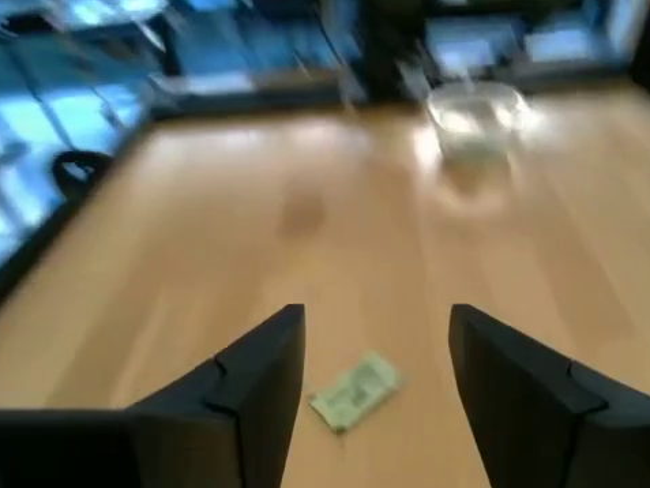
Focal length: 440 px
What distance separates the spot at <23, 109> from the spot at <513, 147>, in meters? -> They're about 3.271 m apart.
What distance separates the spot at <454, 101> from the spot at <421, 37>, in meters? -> They're about 0.173 m apart.
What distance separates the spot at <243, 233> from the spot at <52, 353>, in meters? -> They're about 0.184 m apart.
